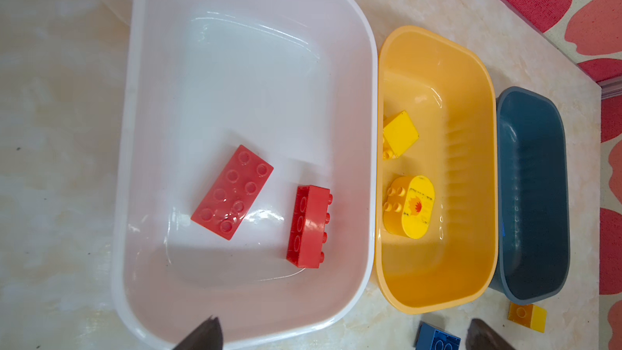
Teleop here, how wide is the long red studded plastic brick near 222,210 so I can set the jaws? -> 0.032 metres
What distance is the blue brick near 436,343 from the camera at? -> 0.297 metres
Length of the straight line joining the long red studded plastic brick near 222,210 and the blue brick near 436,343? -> 0.267 metres
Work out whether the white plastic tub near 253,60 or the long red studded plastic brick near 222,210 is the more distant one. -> the white plastic tub
